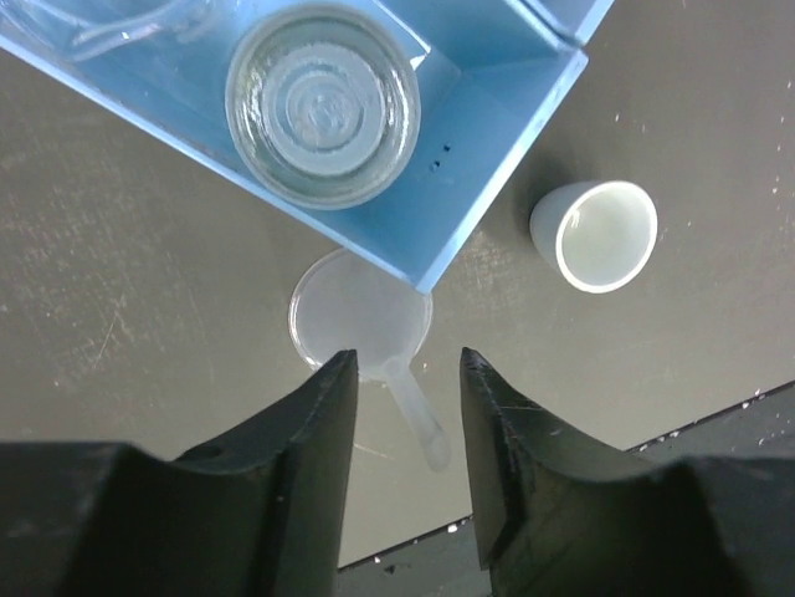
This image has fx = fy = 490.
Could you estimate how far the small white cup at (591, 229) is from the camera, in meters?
0.217
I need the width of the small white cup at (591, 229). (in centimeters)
4.5
